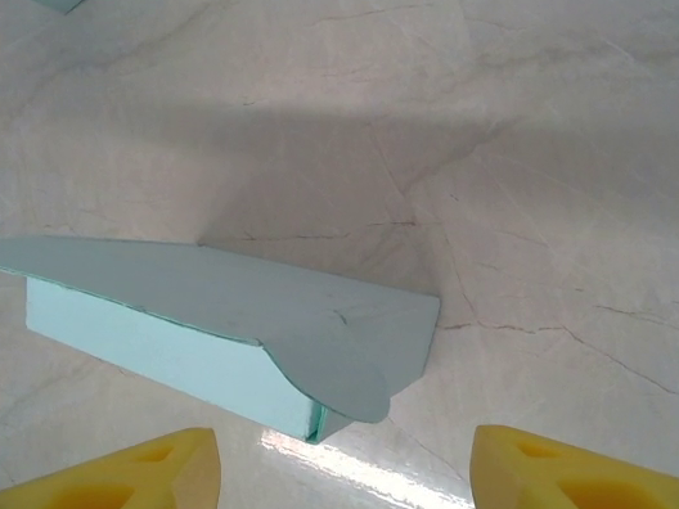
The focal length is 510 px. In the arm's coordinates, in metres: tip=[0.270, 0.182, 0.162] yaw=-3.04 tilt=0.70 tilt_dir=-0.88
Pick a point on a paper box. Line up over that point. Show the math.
Paper box: pixel (225, 354)
Going straight down, the gripper lands at: (483, 369)
Error right in the image ≈ -0.063 m
Error up in the image ≈ 0.013 m
Image right, in the arm's axes = (cos(yaw), sin(yaw)) = (cos(-3.04), sin(-3.04)) = (-0.995, -0.101)
Image up, in the arm's axes = (-sin(yaw), cos(yaw)) = (0.101, -0.995)
Move = error right * image right + error up * image up = -0.063 * (-0.995, -0.101) + 0.013 * (0.101, -0.995) = (0.064, -0.007) m
Goal = tip + move = (0.270, 0.182) + (0.064, -0.007) = (0.334, 0.175) m
Distance to move = sqrt(0.064^2 + (-0.007)^2) = 0.064 m
Lined up already (within 0.02 m)? 0.064 >= 0.02, so no
